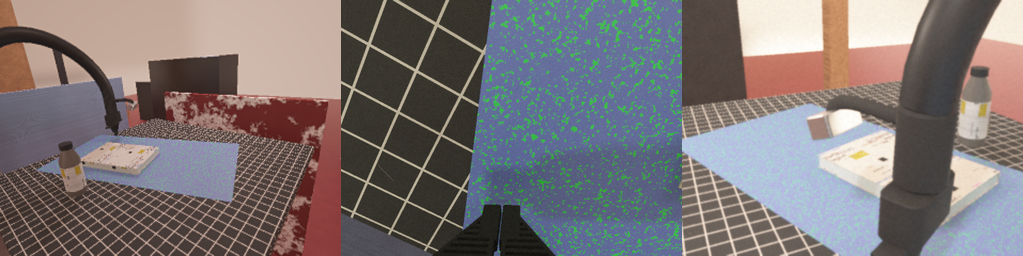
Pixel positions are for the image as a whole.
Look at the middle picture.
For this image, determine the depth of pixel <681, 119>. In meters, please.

Estimated at 0.130 m.

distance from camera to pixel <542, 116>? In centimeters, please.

Approximately 13.3 cm.

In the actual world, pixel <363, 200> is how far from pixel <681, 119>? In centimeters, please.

It's about 17.8 cm.

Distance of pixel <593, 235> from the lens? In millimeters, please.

The camera is 156 mm from pixel <593, 235>.

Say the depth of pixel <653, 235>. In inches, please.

Its depth is about 6.1 in.

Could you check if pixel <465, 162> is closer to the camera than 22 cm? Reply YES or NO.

YES

